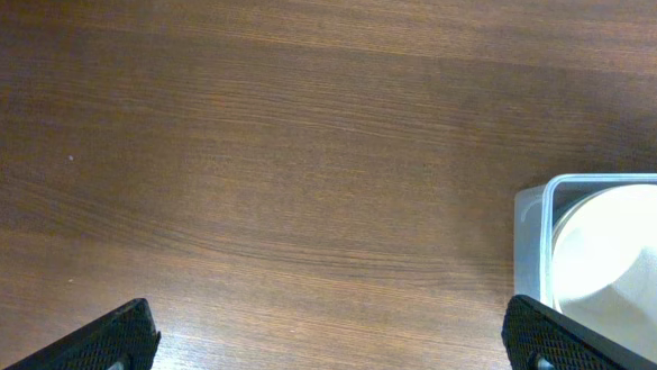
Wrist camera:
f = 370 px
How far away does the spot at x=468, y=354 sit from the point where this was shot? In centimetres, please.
41.7

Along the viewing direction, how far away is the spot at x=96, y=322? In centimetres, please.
7.9

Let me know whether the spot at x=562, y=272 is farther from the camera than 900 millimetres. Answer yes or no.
No.

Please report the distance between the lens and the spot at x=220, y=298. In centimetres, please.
44.8

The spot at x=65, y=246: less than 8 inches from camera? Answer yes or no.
No.

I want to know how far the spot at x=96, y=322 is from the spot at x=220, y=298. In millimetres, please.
395

